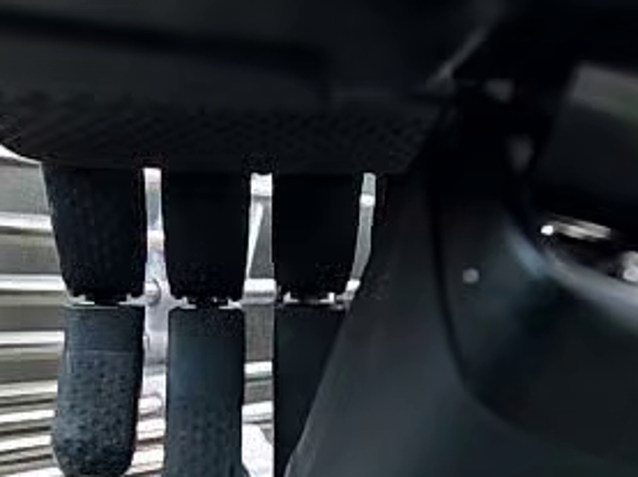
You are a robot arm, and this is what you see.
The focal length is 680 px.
Question: the depth at the spot at (88,415)? Use millimetres. Reply in plain English.
Answer: The spot at (88,415) lies at roughly 123 mm from the camera.

Question: Report the depth value at the spot at (81,468). Use millimetres. Reply in plain English.
Answer: From the viewpoint of this photo, the spot at (81,468) is 119 mm away.

Question: Which is the more faraway one, the spot at (447,413) or the spot at (148,155)? Reply in plain English.
Answer: Checking the spot at (447,413) against the spot at (148,155), the farther from the camera turns out to be the spot at (148,155).

Question: Could you tell me how far apart the spot at (542,466) and the spot at (196,127) really are? Use millimetres. Reply in plain English.
Answer: The segment joining the spot at (542,466) and the spot at (196,127) has a length of 46 mm.

Question: Can you tell if the spot at (542,466) is closer to the camera than the spot at (65,176)? Reply YES or NO.
Answer: YES.

Question: How far into the scene is the spot at (196,127), counting from the camera? Use millimetres. Reply in plain English.
Answer: The camera depth at the spot at (196,127) is 73 mm.

Question: Could you work out the distance between the spot at (148,155) and the spot at (81,468)? Use millimetres. Reply in plain English.
Answer: Between the spot at (148,155) and the spot at (81,468), the distance is 69 mm.

